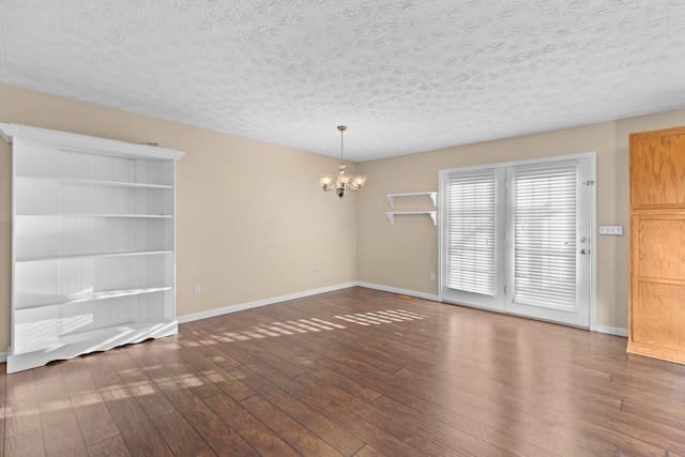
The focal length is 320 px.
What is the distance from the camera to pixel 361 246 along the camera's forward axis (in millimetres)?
6746

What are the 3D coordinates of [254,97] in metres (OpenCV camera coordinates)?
(-0.93, -1.37, 3.31)

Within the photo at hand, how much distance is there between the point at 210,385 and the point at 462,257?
13.5 ft

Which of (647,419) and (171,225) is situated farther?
(171,225)

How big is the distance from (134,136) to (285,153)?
7.34 feet

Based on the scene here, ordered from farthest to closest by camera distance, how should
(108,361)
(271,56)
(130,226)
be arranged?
(130,226), (108,361), (271,56)

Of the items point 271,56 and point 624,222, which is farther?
point 624,222

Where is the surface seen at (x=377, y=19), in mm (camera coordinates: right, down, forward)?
(224, -1346, 2039)

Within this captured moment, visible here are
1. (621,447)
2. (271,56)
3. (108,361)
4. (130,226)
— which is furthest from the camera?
(130,226)

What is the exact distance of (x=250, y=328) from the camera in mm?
4078

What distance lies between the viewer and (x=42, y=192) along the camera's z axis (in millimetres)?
3170

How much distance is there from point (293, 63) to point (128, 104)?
7.21 ft

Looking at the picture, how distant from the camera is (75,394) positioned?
250cm

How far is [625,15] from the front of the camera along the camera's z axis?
1967 mm

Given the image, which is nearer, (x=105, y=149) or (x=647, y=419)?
(x=647, y=419)

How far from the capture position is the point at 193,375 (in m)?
2.81

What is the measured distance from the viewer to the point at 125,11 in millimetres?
1969

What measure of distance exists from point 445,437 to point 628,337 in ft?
9.26

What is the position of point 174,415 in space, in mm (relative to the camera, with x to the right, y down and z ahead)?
(-1170, 1308, 2209)

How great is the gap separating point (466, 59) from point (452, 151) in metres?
2.93

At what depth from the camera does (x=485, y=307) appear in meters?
4.96

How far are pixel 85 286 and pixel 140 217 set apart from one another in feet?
3.06

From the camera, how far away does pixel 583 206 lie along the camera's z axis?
4.09 metres
